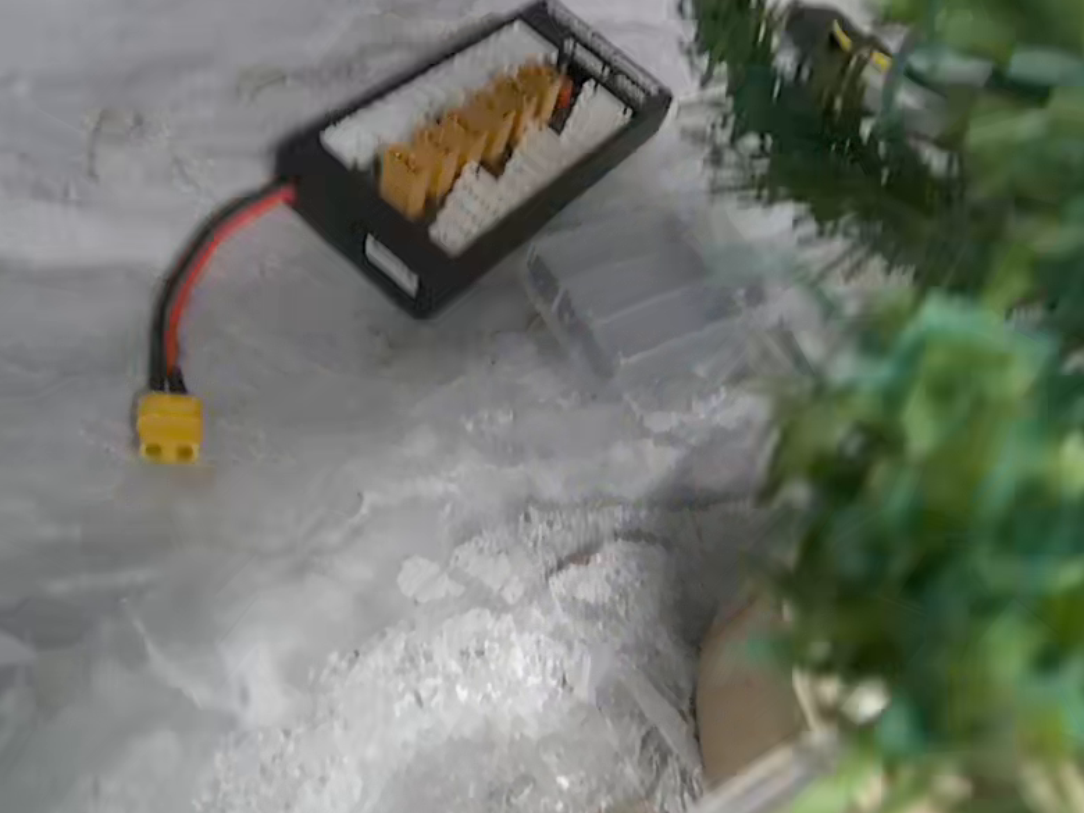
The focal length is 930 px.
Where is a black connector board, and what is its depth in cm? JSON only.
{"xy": [425, 255], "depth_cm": 28.8}
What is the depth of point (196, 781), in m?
0.201
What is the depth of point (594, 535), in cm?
26.4
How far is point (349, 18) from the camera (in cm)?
36.5
